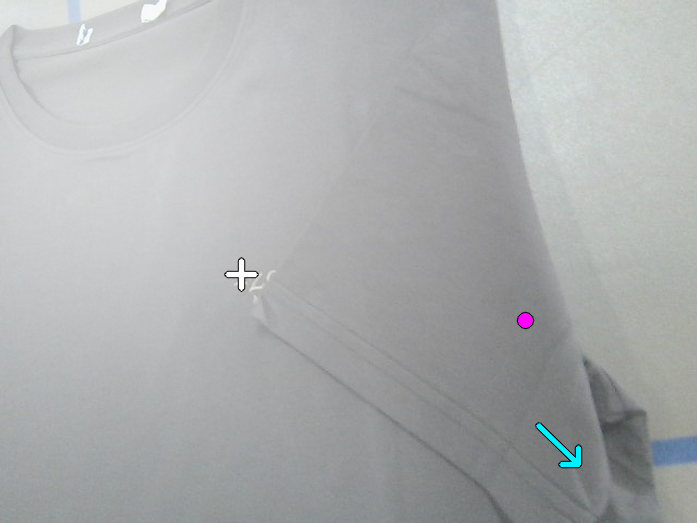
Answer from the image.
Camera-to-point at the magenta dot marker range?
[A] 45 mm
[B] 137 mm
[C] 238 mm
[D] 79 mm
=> C
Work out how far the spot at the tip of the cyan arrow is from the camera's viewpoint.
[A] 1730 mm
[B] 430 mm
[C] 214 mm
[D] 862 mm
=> C
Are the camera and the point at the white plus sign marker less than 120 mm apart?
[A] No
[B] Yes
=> A
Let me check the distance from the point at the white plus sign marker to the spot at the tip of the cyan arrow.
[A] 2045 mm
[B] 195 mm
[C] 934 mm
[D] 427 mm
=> B
